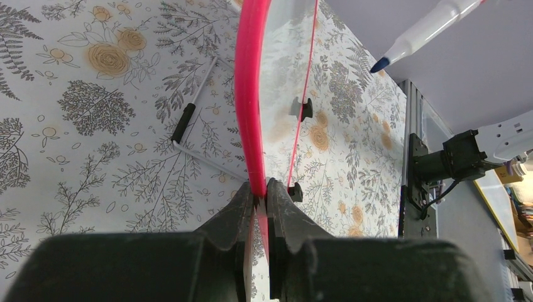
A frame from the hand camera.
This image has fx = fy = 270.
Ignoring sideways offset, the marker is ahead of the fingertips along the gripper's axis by 1.4 cm.
